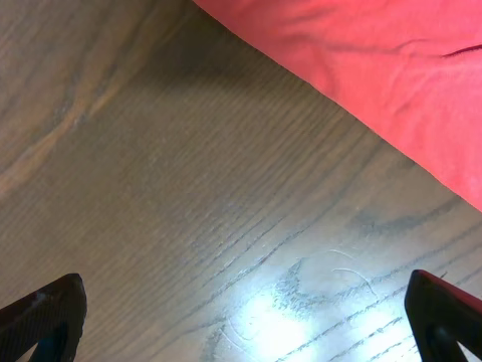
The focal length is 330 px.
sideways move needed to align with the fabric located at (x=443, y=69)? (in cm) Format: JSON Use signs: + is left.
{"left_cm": -13.0}
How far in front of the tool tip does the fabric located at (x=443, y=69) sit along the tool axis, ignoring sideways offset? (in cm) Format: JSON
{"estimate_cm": 15.1}
